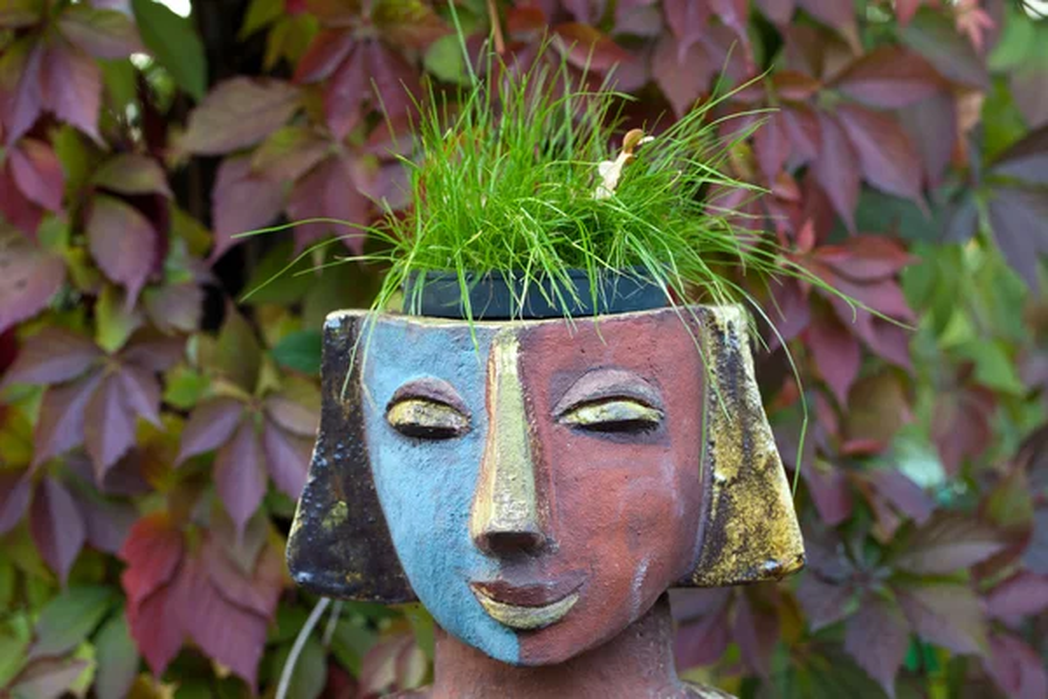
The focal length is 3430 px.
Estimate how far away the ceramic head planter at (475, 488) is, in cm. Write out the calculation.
Endpoints: (287, 540), (802, 540)
Real size ~ 24.0 cm
Size in pixels = 802 - 287 = 515 px
Distance = focal length * real size / size in pixels = 3430 * 24.0 / 515 = 159.8 cm
